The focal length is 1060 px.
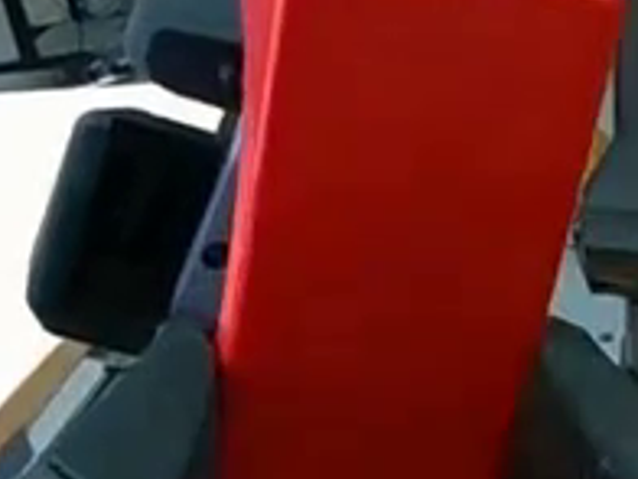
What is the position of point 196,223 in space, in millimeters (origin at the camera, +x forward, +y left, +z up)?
(193, 23, 3)

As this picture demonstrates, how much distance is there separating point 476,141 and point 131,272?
111mm

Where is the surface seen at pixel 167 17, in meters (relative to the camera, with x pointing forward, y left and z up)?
(0.164, 0.024, 0.035)

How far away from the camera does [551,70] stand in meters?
0.090

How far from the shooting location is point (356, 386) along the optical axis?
0.099 metres

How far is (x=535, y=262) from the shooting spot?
0.315 ft

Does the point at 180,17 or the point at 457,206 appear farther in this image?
the point at 180,17

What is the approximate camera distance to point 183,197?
0.631ft

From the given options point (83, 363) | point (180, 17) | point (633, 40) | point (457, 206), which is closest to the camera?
point (457, 206)

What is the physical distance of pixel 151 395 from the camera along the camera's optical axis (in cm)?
8.8

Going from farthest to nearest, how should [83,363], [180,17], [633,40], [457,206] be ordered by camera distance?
1. [83,363]
2. [633,40]
3. [180,17]
4. [457,206]

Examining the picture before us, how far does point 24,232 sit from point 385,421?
88.0 cm

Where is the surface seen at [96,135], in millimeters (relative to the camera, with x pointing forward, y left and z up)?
(184, 40, 18)

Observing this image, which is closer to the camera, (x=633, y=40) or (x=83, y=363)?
(x=633, y=40)

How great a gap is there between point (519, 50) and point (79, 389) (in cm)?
70.6

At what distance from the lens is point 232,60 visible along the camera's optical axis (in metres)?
0.165

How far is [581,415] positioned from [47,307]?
12.2 centimetres

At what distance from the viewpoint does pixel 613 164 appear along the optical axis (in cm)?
55.7

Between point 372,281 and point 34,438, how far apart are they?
2.184ft

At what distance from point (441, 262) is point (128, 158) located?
0.104 metres

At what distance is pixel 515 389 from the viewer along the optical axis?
0.323ft

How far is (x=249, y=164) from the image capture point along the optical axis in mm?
94
